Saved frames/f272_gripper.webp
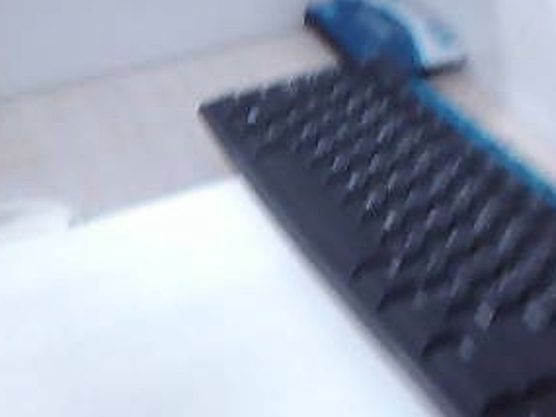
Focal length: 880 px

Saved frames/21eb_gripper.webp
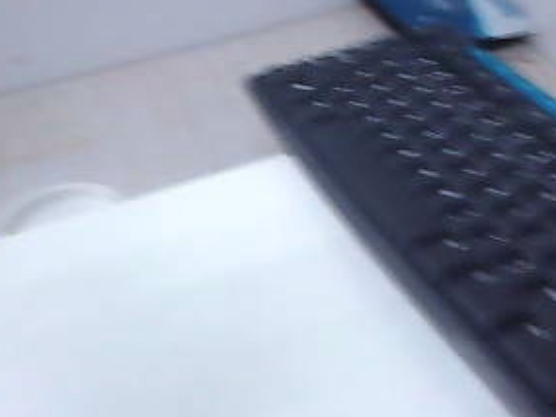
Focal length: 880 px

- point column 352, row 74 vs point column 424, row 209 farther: point column 352, row 74
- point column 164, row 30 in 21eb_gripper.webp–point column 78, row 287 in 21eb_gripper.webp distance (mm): 336
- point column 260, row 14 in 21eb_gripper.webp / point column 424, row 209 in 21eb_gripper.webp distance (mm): 369
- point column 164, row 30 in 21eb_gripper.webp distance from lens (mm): 714
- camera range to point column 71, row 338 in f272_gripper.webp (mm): 442
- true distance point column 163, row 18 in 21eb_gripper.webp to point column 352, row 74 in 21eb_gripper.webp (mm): 240
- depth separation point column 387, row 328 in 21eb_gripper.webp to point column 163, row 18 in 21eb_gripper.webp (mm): 314
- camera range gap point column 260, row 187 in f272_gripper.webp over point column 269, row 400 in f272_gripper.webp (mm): 98
